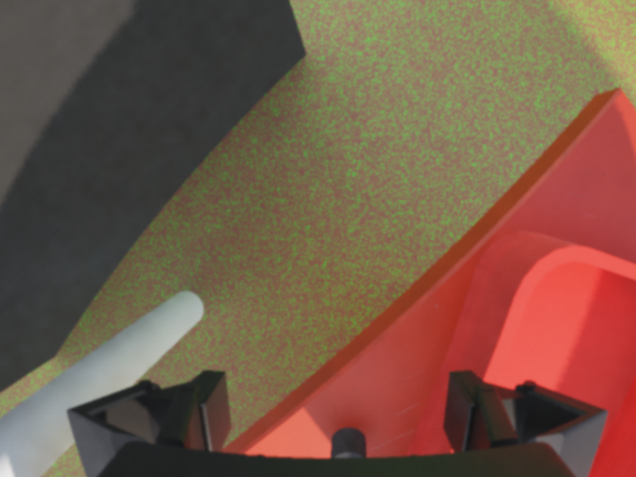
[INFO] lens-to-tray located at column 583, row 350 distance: 0.18 m
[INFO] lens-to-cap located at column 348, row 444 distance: 0.18 m
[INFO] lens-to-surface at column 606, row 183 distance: 0.17 m
